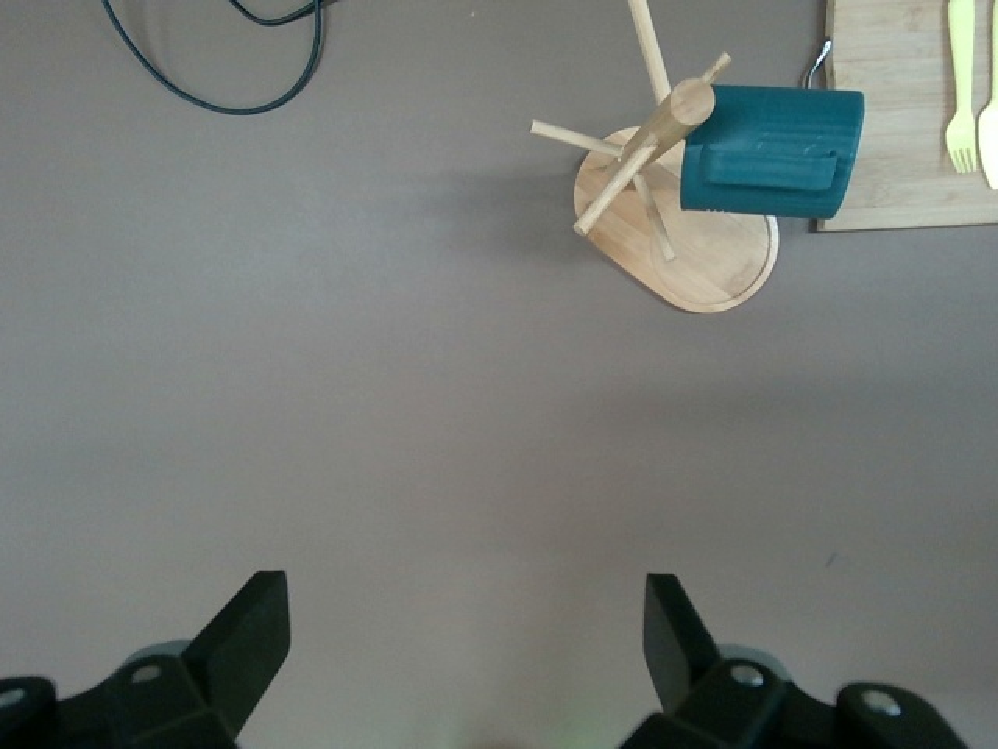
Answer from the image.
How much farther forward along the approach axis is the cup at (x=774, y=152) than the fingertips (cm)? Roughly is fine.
21
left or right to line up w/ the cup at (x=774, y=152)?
right
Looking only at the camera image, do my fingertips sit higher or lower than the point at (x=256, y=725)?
higher
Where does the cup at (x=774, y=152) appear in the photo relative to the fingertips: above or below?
above
